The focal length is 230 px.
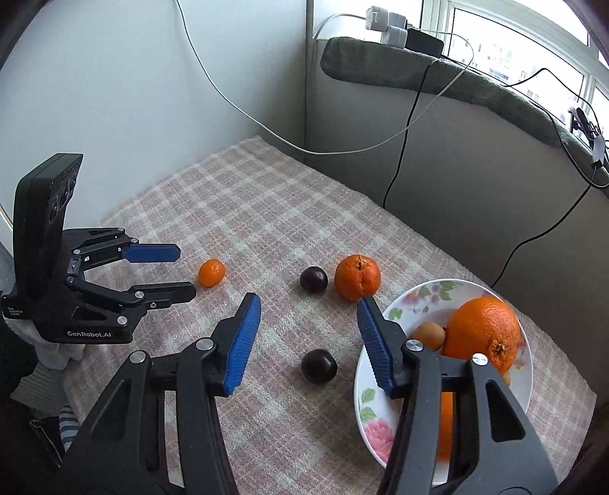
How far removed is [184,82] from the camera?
0.26 meters

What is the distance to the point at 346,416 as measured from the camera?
0.14m

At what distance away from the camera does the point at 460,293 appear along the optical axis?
17.7cm

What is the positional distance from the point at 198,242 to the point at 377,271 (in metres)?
0.19

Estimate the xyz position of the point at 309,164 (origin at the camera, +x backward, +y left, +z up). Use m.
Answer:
(-0.564, -0.007, 0.189)

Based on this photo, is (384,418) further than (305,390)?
No

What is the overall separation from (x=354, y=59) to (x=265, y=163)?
0.804 ft

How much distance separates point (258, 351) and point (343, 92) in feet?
1.41

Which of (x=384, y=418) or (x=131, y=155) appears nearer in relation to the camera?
(x=384, y=418)

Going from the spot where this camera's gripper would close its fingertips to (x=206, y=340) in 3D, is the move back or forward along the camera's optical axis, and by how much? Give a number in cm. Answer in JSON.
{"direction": "back", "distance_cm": 5.3}

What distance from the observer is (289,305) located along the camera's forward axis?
0.20 metres

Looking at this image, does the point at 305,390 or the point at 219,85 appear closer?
the point at 305,390

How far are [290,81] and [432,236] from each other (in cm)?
40.9

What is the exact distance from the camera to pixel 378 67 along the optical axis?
289 mm

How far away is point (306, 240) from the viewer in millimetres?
252

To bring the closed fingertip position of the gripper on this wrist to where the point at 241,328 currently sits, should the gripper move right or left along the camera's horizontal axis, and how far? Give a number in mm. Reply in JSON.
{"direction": "left", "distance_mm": 27}

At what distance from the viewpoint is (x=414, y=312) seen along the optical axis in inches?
6.81

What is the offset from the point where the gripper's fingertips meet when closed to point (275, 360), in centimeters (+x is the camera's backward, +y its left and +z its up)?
(-4.2, 2.6, -6.0)

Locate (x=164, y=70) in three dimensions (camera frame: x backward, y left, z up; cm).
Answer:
(-22.3, 20.5, 24.6)

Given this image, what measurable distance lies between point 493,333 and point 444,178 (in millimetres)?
266

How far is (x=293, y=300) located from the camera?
208 mm

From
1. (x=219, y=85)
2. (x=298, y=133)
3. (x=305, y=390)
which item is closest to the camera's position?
(x=305, y=390)

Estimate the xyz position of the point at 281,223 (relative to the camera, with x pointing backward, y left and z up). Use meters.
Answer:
(-0.268, 0.028, 0.020)

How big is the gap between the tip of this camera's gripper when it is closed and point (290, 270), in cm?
10.1

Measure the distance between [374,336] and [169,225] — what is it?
0.910ft

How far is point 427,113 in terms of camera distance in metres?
0.28

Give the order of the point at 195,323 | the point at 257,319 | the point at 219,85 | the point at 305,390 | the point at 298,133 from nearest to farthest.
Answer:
the point at 257,319 → the point at 305,390 → the point at 195,323 → the point at 219,85 → the point at 298,133
